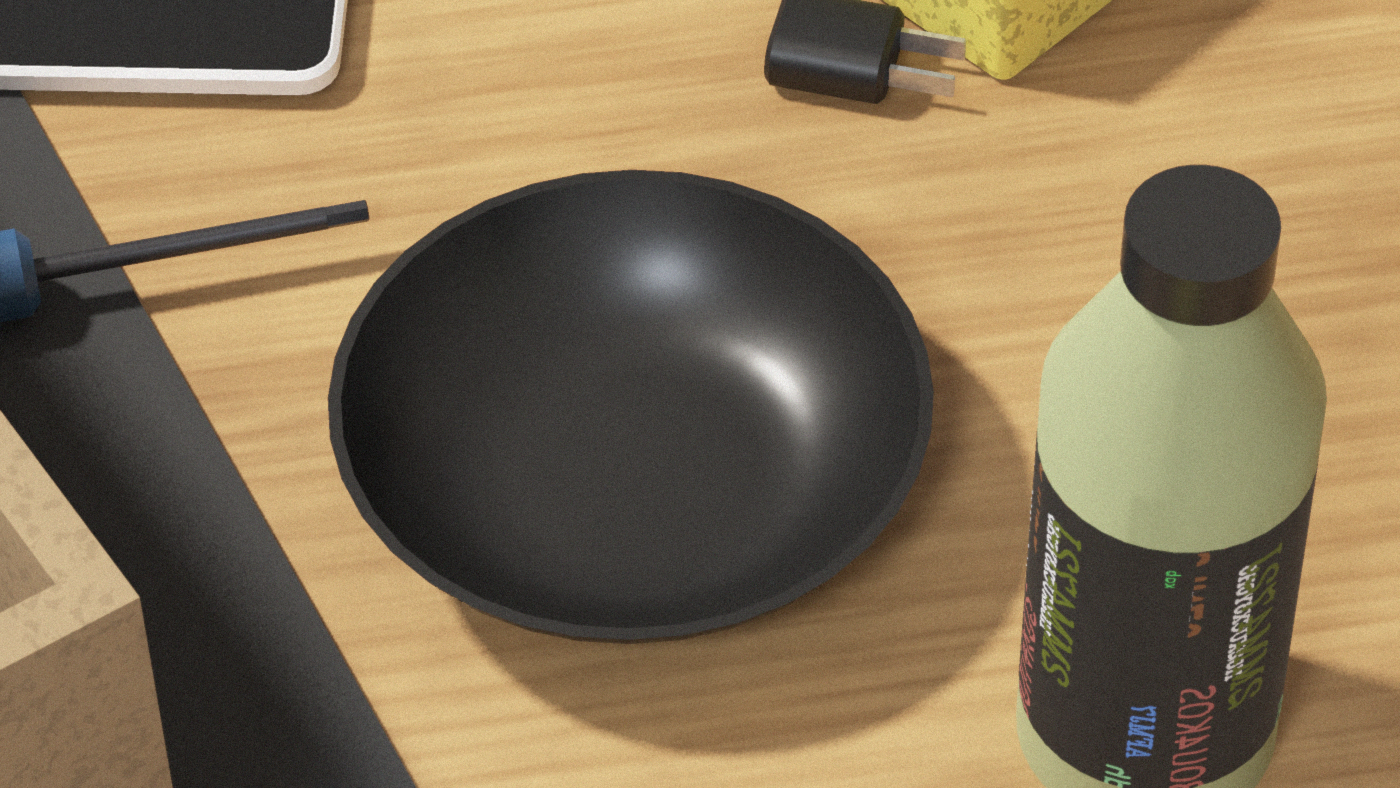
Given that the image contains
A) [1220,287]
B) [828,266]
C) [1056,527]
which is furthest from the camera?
[828,266]

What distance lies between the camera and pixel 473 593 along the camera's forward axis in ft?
3.298

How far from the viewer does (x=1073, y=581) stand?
36.90 inches

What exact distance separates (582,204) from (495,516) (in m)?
0.080

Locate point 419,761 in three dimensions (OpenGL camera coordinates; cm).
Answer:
(-6.1, -8.0, -100.4)

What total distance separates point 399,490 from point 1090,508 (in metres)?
0.186

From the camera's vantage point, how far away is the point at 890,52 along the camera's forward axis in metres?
1.119

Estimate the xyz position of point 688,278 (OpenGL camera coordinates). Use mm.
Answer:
(-3, 27, -1074)

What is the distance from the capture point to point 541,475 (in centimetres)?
104.9

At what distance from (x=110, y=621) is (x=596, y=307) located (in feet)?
0.897

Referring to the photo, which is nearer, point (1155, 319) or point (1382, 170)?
point (1155, 319)

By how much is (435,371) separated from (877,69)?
139mm

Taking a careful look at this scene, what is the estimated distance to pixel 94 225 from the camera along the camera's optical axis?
3.612 ft

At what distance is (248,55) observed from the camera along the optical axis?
1.124 metres

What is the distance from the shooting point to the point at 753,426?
1058 millimetres

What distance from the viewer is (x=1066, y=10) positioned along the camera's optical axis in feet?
3.708

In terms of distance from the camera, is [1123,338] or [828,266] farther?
[828,266]
